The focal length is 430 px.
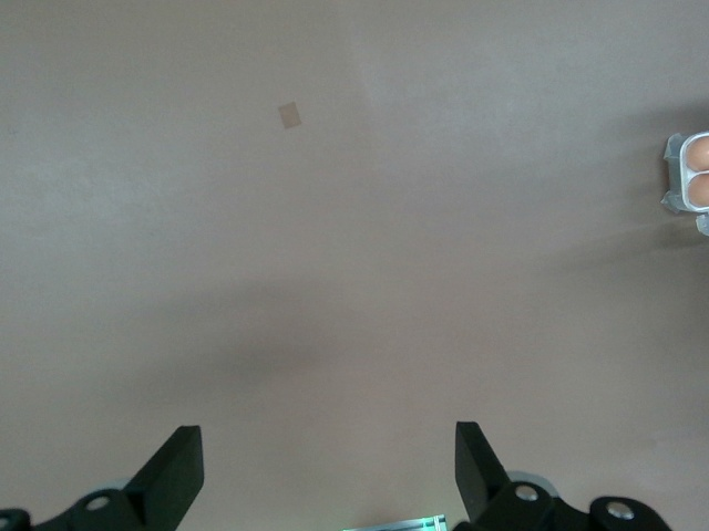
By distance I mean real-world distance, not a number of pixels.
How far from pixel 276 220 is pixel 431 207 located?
0.212m

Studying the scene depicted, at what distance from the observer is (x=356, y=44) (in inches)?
21.32

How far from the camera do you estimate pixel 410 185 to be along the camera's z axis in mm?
575

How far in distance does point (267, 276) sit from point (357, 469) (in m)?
0.331

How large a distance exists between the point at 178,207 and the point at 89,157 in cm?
13.5

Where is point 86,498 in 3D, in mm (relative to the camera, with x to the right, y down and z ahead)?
(-66, 56, 104)

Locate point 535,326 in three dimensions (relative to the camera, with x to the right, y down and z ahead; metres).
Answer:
(0.254, 0.081, 0.612)

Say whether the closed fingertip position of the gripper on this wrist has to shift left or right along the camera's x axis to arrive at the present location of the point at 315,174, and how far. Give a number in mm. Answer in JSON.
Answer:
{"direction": "left", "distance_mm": 47}

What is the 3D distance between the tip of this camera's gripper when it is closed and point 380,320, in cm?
45.1

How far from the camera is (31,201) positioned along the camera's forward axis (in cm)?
58.8

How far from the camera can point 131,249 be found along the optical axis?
59.9 cm

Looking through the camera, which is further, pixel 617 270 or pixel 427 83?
pixel 617 270

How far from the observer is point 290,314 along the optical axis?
2.014ft

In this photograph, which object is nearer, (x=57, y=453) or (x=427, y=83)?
(x=427, y=83)

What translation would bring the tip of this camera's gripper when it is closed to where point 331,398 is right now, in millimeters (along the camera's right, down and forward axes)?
(-29, 129, 474)

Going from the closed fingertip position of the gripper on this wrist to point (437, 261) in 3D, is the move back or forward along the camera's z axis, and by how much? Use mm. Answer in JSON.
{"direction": "forward", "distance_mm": 431}

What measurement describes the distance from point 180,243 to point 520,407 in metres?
0.547

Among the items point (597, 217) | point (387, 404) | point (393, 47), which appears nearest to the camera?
point (393, 47)

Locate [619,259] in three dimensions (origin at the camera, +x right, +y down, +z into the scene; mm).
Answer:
(363, -15, 591)

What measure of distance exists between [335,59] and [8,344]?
24.58 inches

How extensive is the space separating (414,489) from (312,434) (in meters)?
0.184

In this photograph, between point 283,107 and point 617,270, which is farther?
point 617,270

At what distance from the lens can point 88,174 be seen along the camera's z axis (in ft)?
1.899

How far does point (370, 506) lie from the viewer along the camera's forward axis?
26.55 inches

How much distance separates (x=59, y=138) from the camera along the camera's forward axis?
0.570 metres

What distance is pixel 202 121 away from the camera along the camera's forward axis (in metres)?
0.563

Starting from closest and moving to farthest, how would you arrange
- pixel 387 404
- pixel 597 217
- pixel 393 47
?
pixel 393 47 < pixel 597 217 < pixel 387 404
